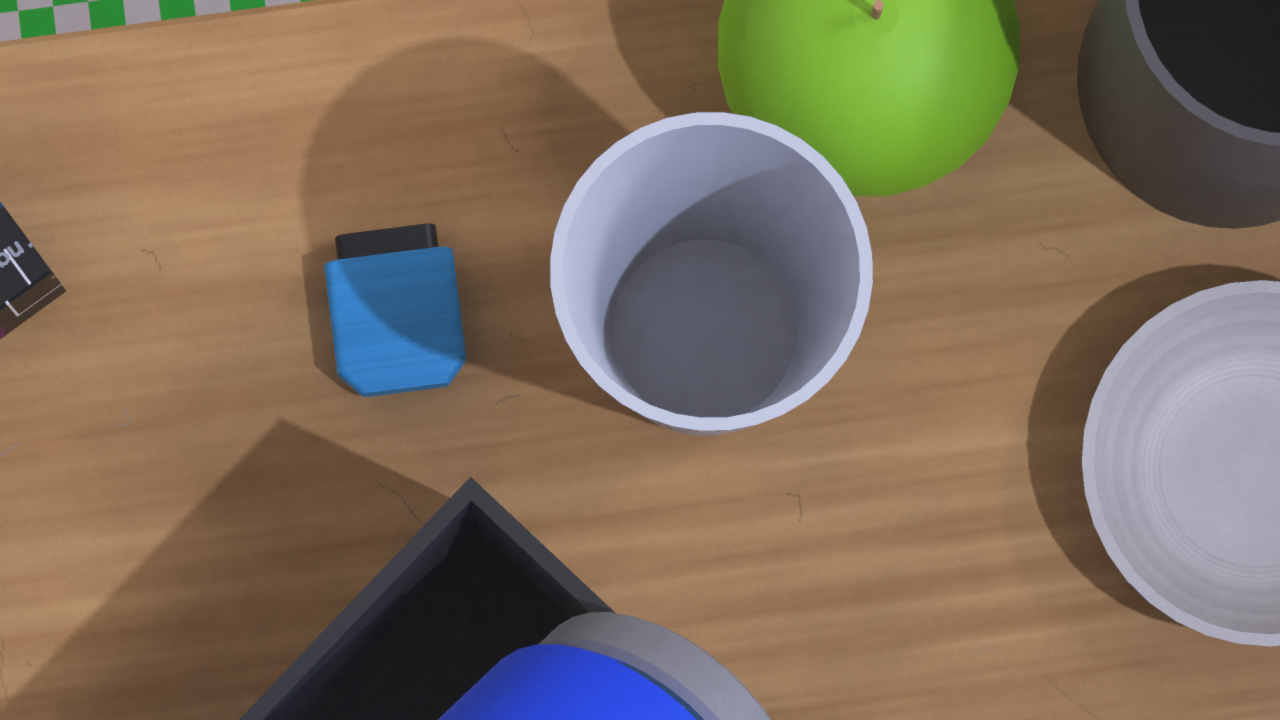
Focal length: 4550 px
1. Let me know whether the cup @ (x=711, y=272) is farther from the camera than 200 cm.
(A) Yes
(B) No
B
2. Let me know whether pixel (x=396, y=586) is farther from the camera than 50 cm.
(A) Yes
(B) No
A
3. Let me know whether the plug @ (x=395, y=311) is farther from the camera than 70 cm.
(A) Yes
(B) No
A
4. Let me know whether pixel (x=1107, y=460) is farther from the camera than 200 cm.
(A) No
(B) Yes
A
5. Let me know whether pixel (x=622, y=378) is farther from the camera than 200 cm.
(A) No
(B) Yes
A
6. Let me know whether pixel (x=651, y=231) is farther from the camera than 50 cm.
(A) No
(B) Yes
B
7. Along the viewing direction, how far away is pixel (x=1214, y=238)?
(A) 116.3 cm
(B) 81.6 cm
A
